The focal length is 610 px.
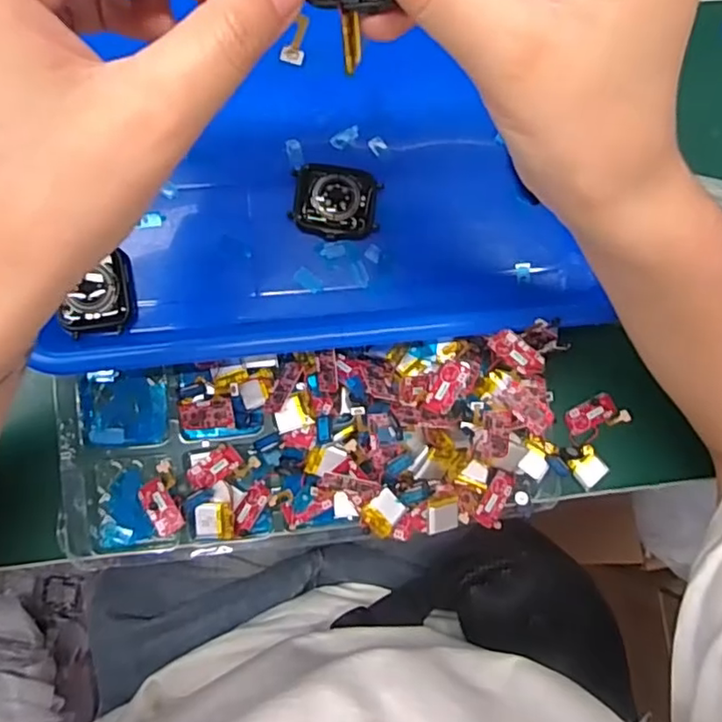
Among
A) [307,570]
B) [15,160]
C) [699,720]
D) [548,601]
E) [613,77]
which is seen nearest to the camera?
[15,160]

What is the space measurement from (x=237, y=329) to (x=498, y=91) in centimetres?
20.1

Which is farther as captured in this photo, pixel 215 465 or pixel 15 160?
pixel 215 465

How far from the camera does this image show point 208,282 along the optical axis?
0.325 m

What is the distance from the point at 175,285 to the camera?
322 millimetres

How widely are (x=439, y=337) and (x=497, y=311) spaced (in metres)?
0.035

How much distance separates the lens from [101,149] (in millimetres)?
139

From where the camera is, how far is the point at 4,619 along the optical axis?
2.520 feet

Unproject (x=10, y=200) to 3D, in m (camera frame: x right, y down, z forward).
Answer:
(-0.080, -0.037, 0.138)

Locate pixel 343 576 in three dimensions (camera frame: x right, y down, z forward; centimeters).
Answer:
(-1.4, 16.9, 47.7)

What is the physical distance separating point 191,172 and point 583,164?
0.218m

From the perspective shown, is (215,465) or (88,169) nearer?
(88,169)

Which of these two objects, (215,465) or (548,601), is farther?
(548,601)

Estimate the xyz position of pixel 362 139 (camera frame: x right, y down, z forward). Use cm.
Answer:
(0.1, -12.1, 33.1)

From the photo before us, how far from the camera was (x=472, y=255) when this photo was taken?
339 millimetres

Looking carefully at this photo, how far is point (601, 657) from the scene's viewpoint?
15.77 inches

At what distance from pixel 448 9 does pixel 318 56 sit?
0.191m

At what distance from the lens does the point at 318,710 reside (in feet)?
0.934

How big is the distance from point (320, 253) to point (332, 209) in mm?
24

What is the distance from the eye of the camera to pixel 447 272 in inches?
13.21

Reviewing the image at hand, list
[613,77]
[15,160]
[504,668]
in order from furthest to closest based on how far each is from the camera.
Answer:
[504,668], [613,77], [15,160]

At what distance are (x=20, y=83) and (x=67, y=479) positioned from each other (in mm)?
231

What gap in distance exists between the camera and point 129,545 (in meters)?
0.321
